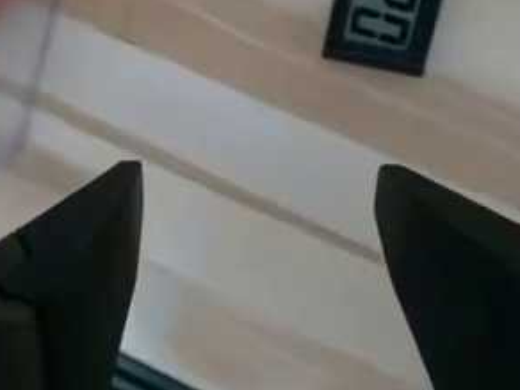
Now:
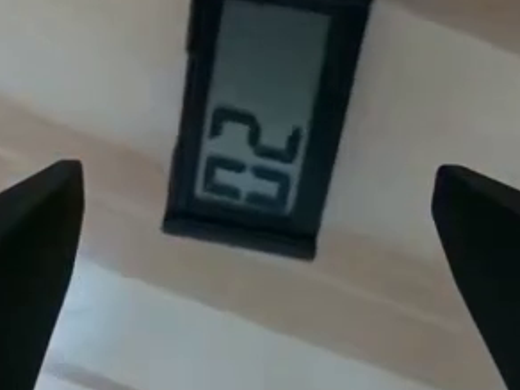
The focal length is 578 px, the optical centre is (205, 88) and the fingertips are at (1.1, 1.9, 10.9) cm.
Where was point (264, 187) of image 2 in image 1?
[391, 30]
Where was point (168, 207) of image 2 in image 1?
[326, 42]
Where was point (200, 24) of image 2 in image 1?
out of view
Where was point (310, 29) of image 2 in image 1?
out of view
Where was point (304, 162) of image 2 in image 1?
[419, 11]
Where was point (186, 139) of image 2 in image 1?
out of view
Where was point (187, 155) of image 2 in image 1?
[342, 6]
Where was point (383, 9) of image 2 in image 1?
out of view
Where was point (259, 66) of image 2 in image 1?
out of view
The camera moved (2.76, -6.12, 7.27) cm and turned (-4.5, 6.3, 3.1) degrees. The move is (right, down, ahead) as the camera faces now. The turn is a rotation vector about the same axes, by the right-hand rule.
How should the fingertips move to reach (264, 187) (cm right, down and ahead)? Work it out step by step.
In image 1: (391, 30)
Lens distortion: small
Corrected for the turn = (391, 30) rotated by (4.5, -6.3, -3.1) degrees = (320, -22)
Parallax in y = -22 - 187 = -209 px
Pixels from centre = -22 - 88 = -110 px
Depth = (focal length * move down - pixels from centre * move ahead) / parallax = (578 * (-6.12) - (-110) * 7.27) / (-209) = (-3537.36 - (-799.7)) / (-209) = -2737.66 / (-209) = 13.1 cm
Right of the camera = (x - centre x) * depth / focal length = (264 - 205) * 13.1 / 578 = 1.3 cm
Down from the camera = (y - centre y) * depth / focal length = (187 - 88) * 13.1 / 578 = 2.2 cm
Offset = (right, down, depth) - fingertips = (1.3, 2.2, 13.1) - (1.1, 1.9, 10.9) = (0.2, 0.3, 2.2) cm
Between the fingers? no
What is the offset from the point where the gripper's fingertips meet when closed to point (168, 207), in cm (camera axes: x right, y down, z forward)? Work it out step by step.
In image 1: (326, 42)
Lens distortion: small
Corrected for the turn = (326, 42) rotated by (4.5, -6.3, -3.1) degrees = (258, -8)
Parallax in y = -8 - 207 = -215 px
Pixels from centre = -8 - 88 = -96 px
Depth = (focal length * move down - pixels from centre * move ahead) / parallax = (578 * (-6.12) - (-96) * 7.27) / (-215) = (-3537.36 - (-697.92)) / (-215) = -2839.44 / (-215) = 13.2 cm
Right of the camera = (x - centre x) * depth / focal length = (168 - 205) * 13.2 / 578 = -0.8 cm
Down from the camera = (y - centre y) * depth / focal length = (207 - 88) * 13.2 / 578 = 2.7 cm
Offset = (right, down, depth) - fingertips = (-0.8, 2.7, 13.2) - (1.1, 1.9, 10.9) = (-1.9, 0.8, 2.3) cm
Between the fingers? no
